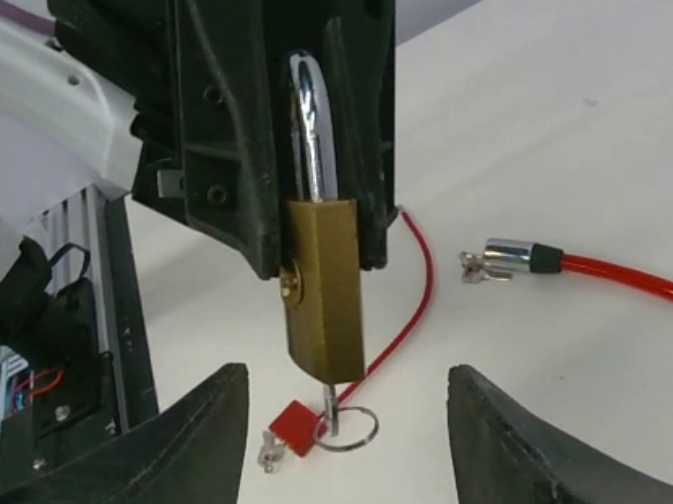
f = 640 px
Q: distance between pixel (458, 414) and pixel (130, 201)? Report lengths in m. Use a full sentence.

The segment joining pixel (458, 414) and pixel (130, 201) has a length of 0.750 m.

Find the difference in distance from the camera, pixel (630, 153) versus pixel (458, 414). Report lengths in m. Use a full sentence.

In this image, pixel (630, 153) is behind pixel (458, 414) by roughly 0.429 m.

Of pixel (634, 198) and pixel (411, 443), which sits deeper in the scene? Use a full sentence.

Between pixel (634, 198) and pixel (411, 443), the one lying at greater depth is pixel (634, 198).

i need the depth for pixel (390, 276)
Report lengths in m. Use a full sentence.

Pixel (390, 276) has a depth from the camera of 0.561 m.

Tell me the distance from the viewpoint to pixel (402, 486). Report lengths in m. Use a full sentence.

Pixel (402, 486) sits 0.421 m from the camera.

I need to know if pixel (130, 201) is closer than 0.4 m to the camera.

no

